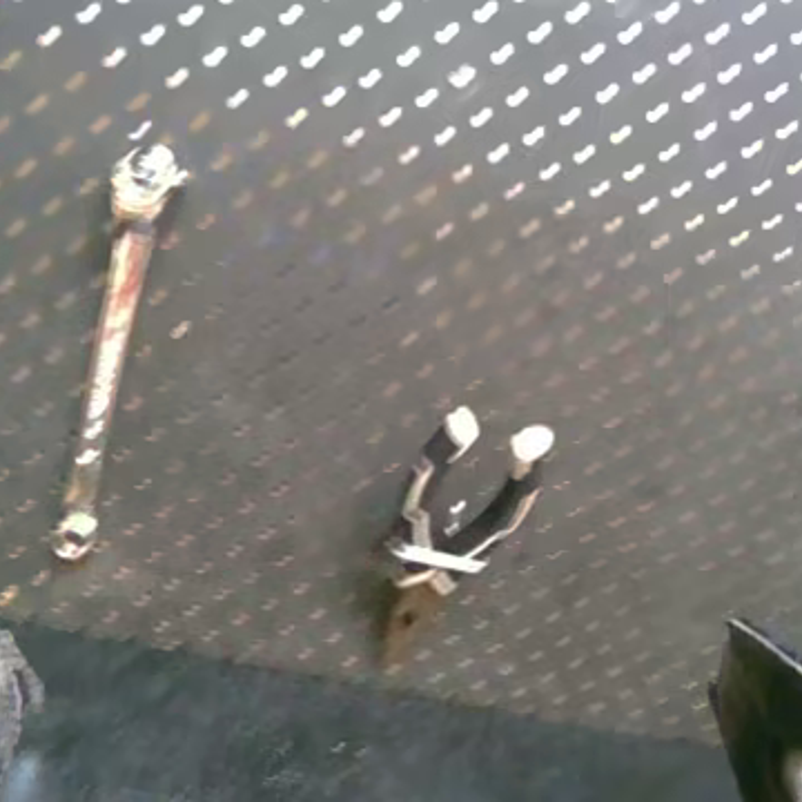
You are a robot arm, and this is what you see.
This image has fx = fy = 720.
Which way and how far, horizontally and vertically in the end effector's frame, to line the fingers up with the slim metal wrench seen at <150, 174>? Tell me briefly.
Move 9.7 cm left and 2.6 cm up.
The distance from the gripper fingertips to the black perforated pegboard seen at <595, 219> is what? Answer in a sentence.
The distance from the fingertips to the black perforated pegboard seen at <595, 219> is 28.3 cm.
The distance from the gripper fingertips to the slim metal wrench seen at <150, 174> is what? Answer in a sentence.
The distance from the fingertips to the slim metal wrench seen at <150, 174> is 25.0 cm.
